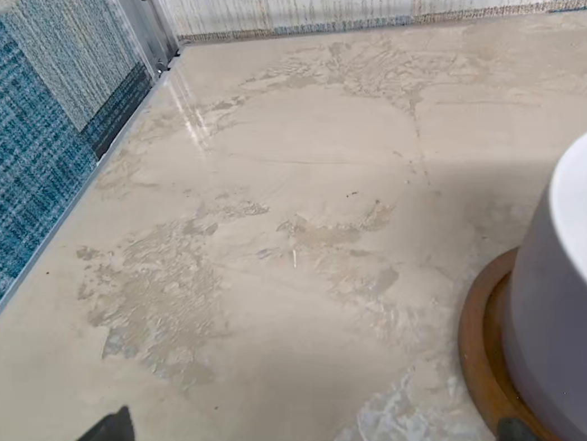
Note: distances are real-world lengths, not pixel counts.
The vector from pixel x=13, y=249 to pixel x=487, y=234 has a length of 14.7in.
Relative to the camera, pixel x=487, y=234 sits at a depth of 8.2in.
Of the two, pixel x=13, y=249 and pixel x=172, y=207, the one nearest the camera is pixel x=172, y=207.
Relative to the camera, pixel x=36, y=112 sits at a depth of 13.8in.
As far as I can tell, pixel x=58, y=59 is 14.6in from the camera.
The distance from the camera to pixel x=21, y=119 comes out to 13.3in.
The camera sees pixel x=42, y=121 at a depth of 14.1in.
